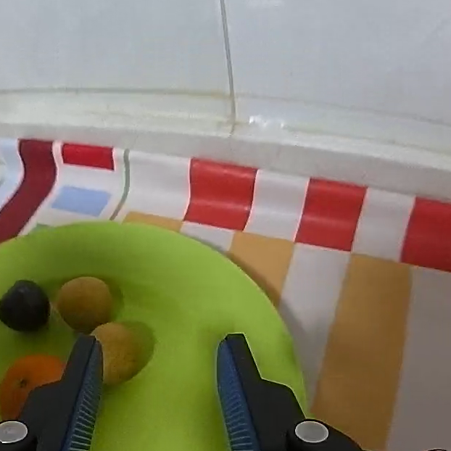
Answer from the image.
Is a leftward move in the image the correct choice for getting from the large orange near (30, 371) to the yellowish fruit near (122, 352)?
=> no
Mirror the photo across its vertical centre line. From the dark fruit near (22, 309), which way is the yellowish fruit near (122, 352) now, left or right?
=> left
